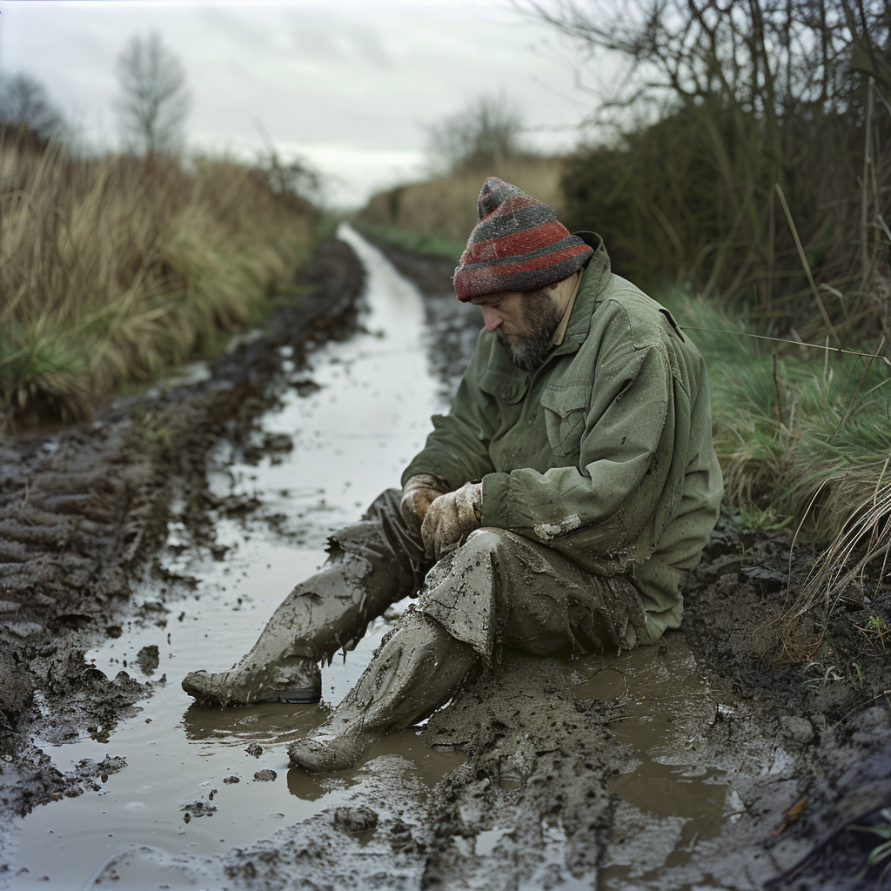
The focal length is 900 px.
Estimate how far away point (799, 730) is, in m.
2.355
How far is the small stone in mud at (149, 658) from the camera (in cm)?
326.4
